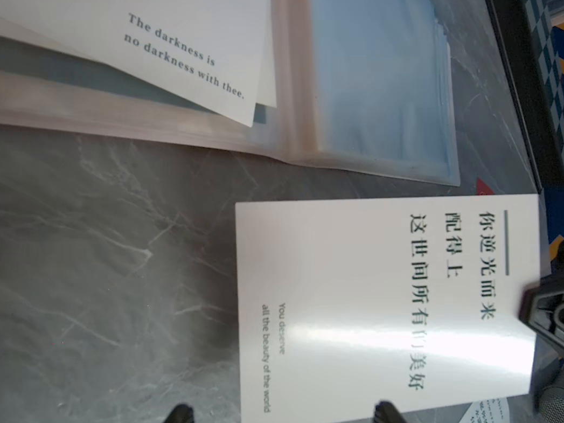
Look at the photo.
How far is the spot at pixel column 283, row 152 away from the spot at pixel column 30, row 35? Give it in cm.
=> approx. 11.8 cm
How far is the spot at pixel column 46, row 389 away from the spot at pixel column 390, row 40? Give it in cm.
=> approx. 28.7 cm
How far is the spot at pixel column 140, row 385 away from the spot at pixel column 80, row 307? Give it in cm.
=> approx. 4.0 cm
